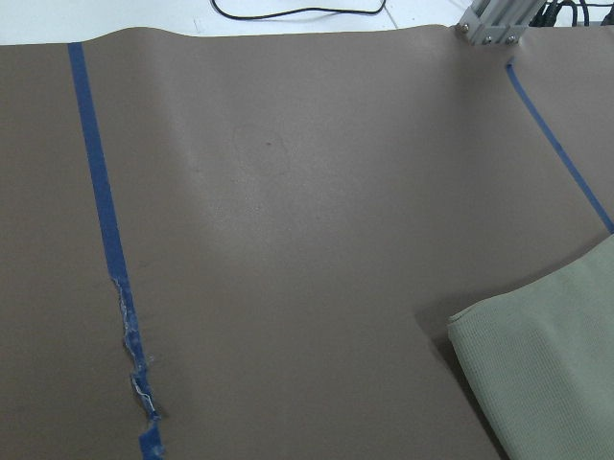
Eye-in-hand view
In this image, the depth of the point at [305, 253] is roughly 30.3 cm.
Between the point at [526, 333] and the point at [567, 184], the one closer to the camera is the point at [526, 333].
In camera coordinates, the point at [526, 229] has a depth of 36.3 cm.
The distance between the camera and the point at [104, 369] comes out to 24.0 cm.
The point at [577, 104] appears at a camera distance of 46.2 cm.
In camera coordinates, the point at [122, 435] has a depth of 22.8 cm.
